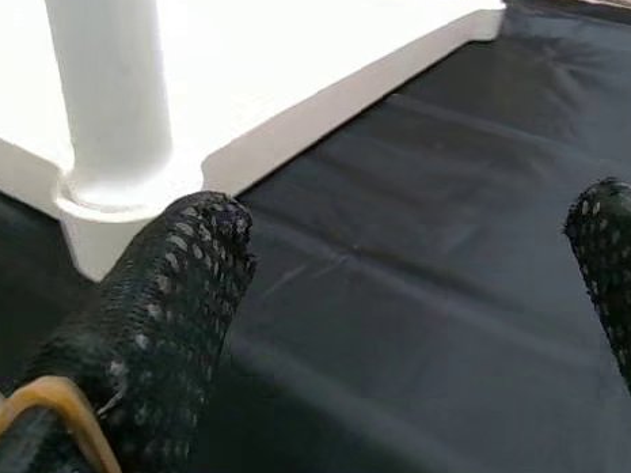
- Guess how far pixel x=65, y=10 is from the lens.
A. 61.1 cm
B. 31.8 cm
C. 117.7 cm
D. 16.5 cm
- D
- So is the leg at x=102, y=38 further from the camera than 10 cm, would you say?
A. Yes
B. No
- A
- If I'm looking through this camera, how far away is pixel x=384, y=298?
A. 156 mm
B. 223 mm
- B
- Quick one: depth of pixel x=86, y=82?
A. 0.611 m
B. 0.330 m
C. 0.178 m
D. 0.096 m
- C
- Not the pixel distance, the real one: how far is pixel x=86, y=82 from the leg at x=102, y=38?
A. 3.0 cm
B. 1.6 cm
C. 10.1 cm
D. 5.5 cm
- B
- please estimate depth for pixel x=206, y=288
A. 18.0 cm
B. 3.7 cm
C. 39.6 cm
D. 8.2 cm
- D
